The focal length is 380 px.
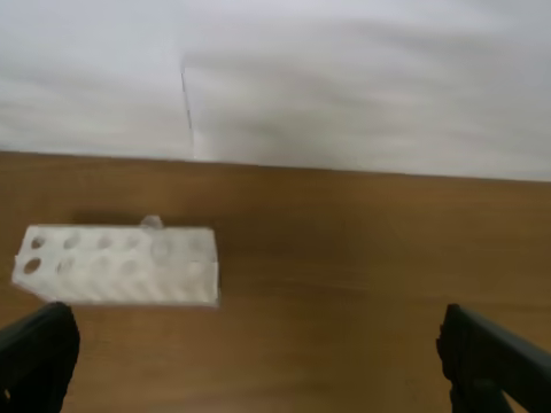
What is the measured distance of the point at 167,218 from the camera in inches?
18.34

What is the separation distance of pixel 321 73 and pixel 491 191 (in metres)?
0.311

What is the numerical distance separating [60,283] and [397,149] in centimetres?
41.2

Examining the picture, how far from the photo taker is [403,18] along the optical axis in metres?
0.331

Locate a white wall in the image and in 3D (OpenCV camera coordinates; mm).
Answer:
(351,79), at (77, -129, 388)

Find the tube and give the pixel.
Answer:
(154, 224)

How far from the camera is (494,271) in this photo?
47.0 centimetres

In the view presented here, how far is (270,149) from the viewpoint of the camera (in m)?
0.482

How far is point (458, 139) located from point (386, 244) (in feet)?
0.505

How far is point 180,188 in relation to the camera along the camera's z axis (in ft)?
1.602

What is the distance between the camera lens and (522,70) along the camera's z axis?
1.228ft

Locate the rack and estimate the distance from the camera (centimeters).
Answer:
(116,266), 34.7 centimeters

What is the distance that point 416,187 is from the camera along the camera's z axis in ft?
1.711

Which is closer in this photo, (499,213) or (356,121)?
(356,121)

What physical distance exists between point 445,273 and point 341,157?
7.51 inches

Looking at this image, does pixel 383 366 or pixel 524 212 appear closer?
pixel 383 366

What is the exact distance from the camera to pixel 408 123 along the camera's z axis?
441 mm

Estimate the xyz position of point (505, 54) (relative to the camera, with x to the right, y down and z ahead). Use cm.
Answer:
(21.3, -14.1, 35.9)

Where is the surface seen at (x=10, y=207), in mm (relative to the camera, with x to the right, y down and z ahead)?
(-336, 1, 458)
